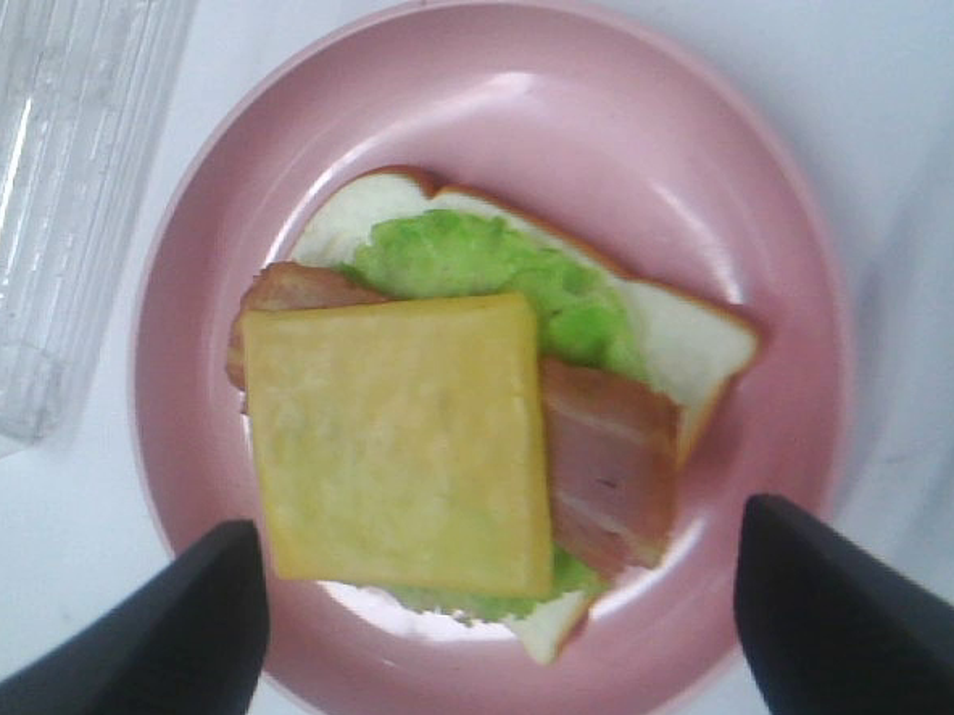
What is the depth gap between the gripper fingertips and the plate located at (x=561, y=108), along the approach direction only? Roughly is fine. 137 millimeters
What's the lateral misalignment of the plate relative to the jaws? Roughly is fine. right 24 millimeters
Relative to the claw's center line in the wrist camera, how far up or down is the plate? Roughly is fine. up 56 millimeters
